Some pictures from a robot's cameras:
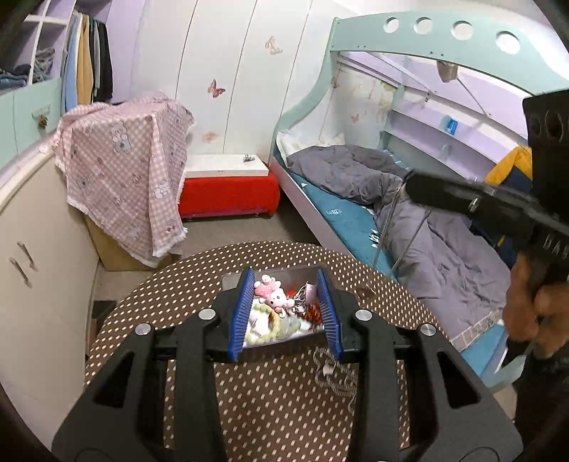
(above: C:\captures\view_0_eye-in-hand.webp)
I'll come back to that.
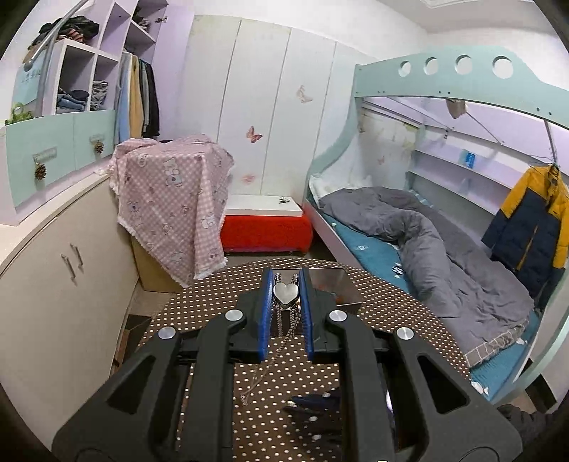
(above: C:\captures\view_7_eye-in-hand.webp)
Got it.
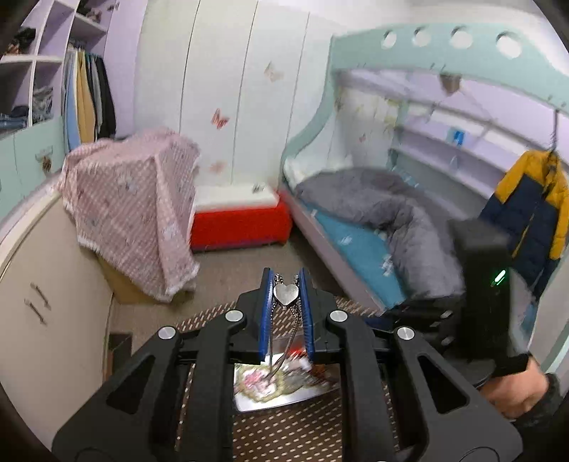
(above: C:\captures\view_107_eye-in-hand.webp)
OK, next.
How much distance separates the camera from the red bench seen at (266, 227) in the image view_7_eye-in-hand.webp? It's 1.54 metres away.
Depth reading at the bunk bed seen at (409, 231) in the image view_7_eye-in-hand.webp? Looks like 1.10 metres.
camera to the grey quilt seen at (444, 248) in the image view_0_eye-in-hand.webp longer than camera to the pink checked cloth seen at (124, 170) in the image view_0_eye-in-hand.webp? yes
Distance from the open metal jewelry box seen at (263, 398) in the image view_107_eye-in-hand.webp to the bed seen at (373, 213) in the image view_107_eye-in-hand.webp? They're about 1.10 metres apart.
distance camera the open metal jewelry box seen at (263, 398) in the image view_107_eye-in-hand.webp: Approximately 0.22 metres.
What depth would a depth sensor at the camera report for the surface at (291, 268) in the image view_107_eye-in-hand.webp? The camera is 1.46 metres from the surface at (291, 268) in the image view_107_eye-in-hand.webp.
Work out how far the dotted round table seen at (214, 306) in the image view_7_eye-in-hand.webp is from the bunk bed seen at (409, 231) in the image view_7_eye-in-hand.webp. About 1.12 metres.
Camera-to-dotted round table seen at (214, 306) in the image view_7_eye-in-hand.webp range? 0.34 metres or so.
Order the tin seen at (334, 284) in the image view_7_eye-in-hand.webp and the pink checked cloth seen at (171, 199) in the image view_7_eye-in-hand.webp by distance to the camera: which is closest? It looks like the tin is nearer.
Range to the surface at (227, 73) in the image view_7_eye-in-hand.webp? The surface at (227, 73) in the image view_7_eye-in-hand.webp sits about 1.30 metres away.
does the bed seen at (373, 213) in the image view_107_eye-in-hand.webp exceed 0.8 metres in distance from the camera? yes
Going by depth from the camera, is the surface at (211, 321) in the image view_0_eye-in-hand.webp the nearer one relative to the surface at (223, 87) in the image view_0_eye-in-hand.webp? yes
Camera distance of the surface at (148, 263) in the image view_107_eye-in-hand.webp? About 0.82 metres from the camera.
